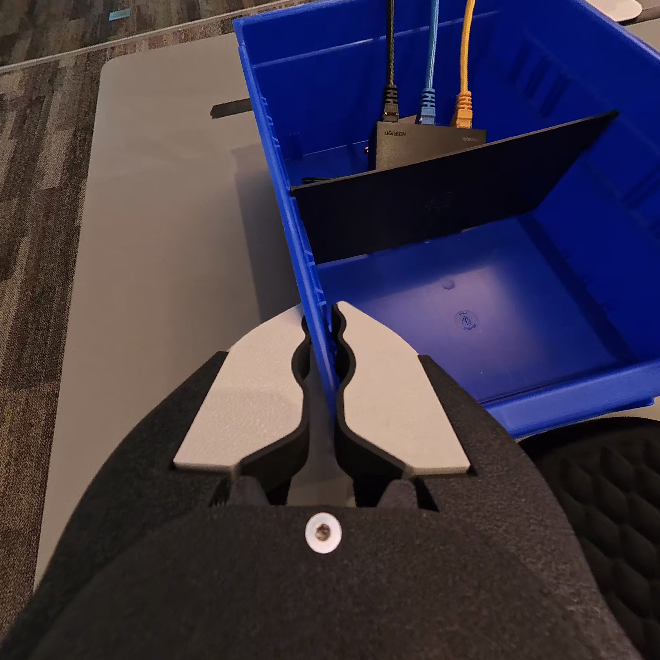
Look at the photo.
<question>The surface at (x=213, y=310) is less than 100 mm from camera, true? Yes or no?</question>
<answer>no</answer>
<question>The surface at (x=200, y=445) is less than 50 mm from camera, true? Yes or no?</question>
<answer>no</answer>
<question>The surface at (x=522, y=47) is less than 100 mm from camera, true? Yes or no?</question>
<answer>no</answer>
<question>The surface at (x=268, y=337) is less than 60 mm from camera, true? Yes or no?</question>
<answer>no</answer>
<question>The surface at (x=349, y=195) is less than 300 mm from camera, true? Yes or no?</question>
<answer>yes</answer>
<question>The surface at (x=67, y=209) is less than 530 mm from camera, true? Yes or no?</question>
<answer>no</answer>
